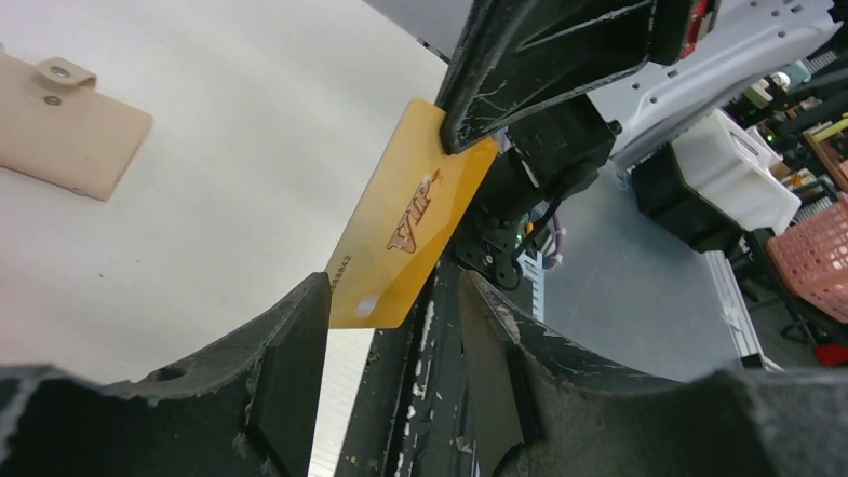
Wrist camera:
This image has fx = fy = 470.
Query: Would the tan card holder at (24,116) come within reach after the fingertips travel 50 cm straight toward it? Return a boolean.
Result: True
Query: Tell me whether the gold credit card has to head closer to the camera or farther from the camera to reach the tan card holder at (24,116).
Result: farther
Query: Would a person carrying the gold credit card over to the tan card holder at (24,116) have to move it toward the right or the left side of the photo?
Result: left
